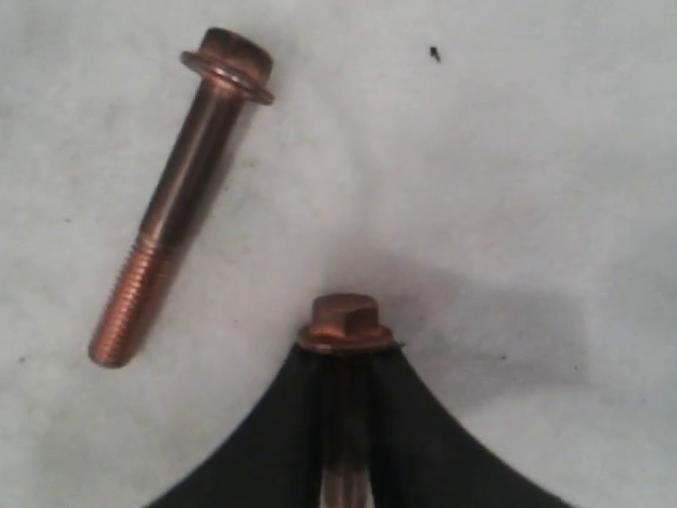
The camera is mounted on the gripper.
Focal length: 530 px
Operator: Is point (218, 29) in excess of 2 inches from the lens?
(A) No (B) Yes
Robot: (B) Yes
Operator: How far away from the viewer does the copper bolt near (346, 321) sit?
(A) 4.2 inches (B) 18.0 inches (C) 6.8 inches (D) 11.0 inches
Robot: (A) 4.2 inches
Operator: What's the depth to point (473, 363)?
(A) 4.5 inches (B) 8.6 inches
Robot: (A) 4.5 inches
Operator: Quick one: depth of point (159, 231)?
(A) 13.2 inches (B) 4.0 inches (C) 7.3 inches (D) 2.2 inches
Robot: (B) 4.0 inches
Operator: Checking: how far is point (388, 86) from my camera right now?
(A) 2.8 inches (B) 4.2 inches
Robot: (B) 4.2 inches
Operator: How far does the camera sit from point (546, 484)?
(A) 2.9 inches (B) 4.7 inches (C) 12.4 inches (D) 7.6 inches
Robot: (B) 4.7 inches
